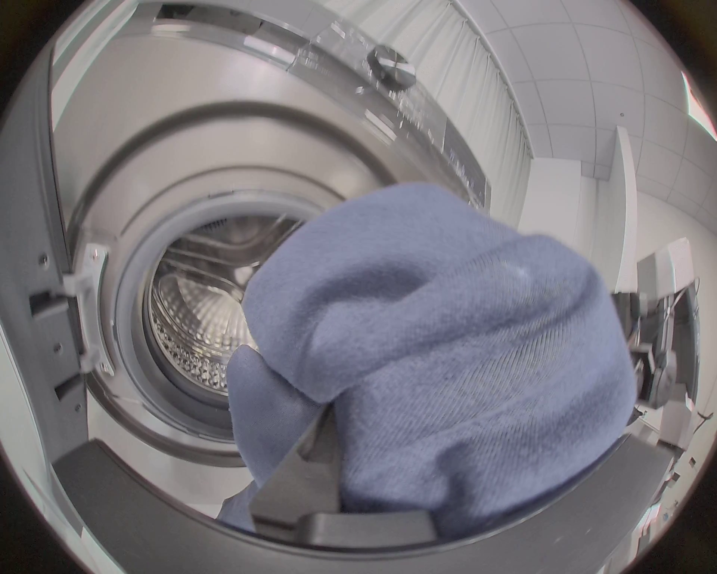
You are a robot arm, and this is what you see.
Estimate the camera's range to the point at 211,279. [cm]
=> Somewhere near 37.7 cm.
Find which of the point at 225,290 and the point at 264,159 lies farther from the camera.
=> The point at 225,290, it's more distant.
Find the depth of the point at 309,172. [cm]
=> 16.0 cm or so.
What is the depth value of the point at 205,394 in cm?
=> Somewhere near 21.7 cm.
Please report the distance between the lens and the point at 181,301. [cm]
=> 34.8 cm, roughly.
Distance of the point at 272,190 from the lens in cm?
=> Roughly 14.4 cm.
